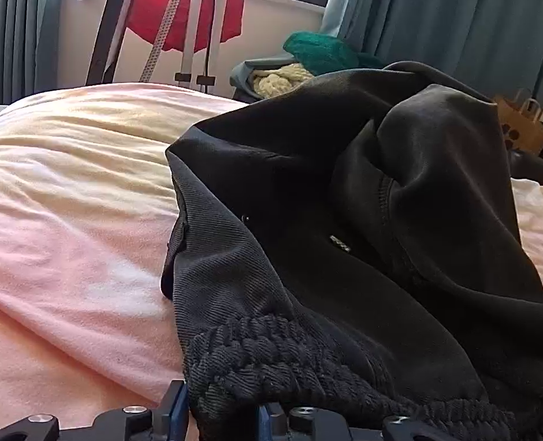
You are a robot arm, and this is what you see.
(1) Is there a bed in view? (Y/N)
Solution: Y.
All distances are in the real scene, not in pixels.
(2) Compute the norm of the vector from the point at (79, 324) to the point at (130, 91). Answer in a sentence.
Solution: The distance of the point at (79, 324) from the point at (130, 91) is about 44.4 centimetres.
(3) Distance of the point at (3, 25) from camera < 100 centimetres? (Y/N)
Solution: N.
